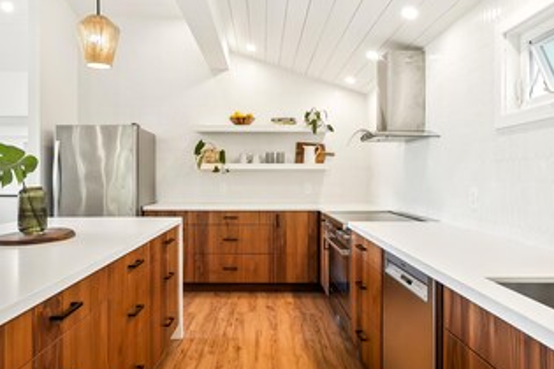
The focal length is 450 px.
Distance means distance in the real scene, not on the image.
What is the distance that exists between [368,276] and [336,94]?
3.22 meters

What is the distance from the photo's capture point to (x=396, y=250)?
1.97 m

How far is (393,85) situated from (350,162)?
2.03 metres

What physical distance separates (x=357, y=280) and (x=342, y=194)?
2.62m

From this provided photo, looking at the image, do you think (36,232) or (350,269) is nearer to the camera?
(36,232)

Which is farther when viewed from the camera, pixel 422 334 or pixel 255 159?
pixel 255 159

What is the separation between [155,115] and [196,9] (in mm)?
2142

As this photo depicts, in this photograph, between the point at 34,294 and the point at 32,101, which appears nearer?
the point at 34,294

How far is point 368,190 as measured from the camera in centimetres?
532

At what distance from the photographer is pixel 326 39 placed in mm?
3781

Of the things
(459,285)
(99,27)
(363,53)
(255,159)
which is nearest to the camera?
(459,285)

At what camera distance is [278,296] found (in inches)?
176

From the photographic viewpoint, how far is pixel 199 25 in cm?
357

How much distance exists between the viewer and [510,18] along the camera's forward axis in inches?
88.1

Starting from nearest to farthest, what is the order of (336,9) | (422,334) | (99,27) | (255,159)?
1. (422,334)
2. (99,27)
3. (336,9)
4. (255,159)

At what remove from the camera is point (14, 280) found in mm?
1167

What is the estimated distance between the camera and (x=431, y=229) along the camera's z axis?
105 inches

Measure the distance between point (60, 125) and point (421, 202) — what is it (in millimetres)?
3384

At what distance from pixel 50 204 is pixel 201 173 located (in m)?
1.69

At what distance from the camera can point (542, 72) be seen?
2257 millimetres

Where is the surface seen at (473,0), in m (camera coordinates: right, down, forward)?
(1.05, -1.01, 2.56)

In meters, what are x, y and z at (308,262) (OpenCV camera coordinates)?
(0.28, 0.78, 4.59)

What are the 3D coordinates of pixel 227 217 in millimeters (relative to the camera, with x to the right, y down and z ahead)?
(-531, 328, 4542)
